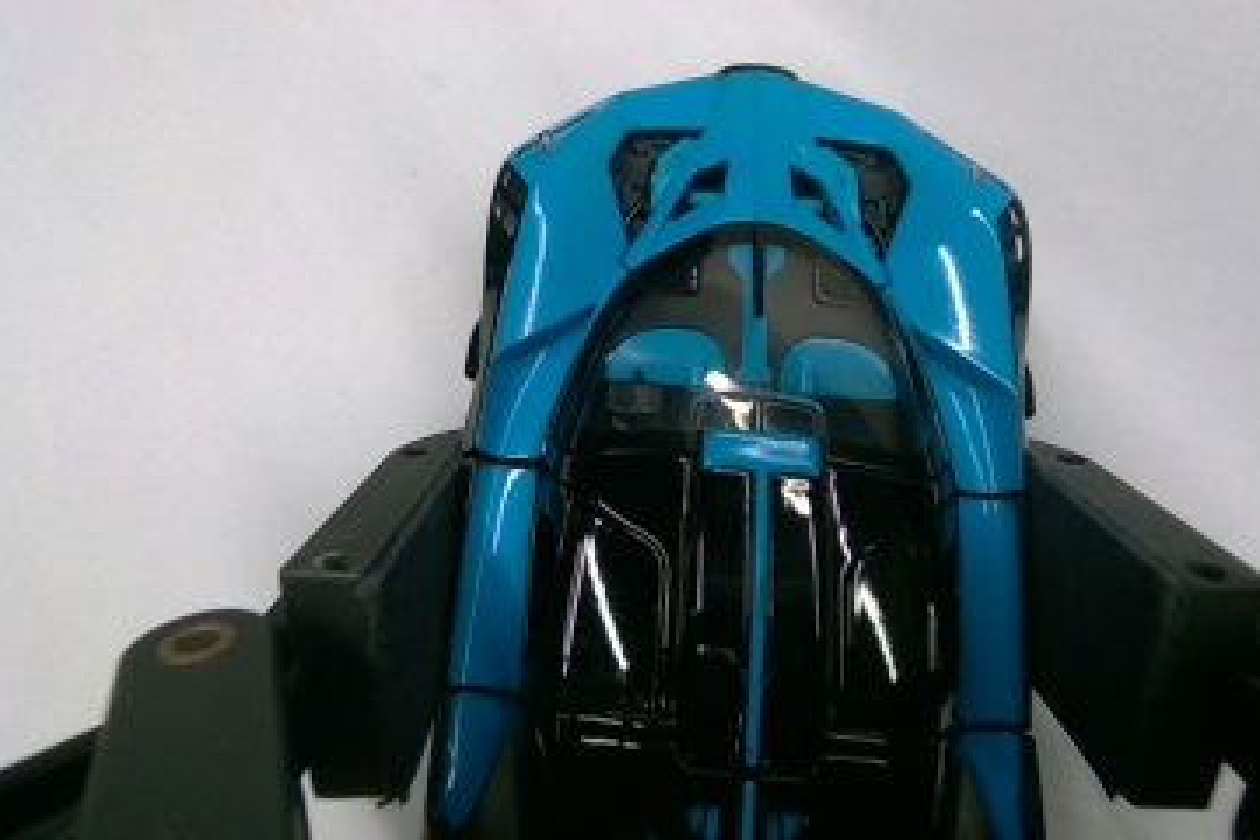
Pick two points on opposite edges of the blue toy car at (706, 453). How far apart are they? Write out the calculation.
True size ≈ 5.8 cm
Edges: (467, 453), (1023, 453)
Size in the image = 1023 - 467 = 556 px
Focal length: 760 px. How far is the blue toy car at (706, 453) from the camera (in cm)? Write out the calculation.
Depth = focal length × true size / size in the image = 760 × 5.8 / 556 = 7.9 cm
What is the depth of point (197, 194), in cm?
12.0
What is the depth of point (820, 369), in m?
0.079
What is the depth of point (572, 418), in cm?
8.0
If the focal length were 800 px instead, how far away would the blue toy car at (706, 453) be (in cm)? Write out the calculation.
Depth = focal length × true size / size in the image = 800 × 5.8 / 556 = 8.3 cm
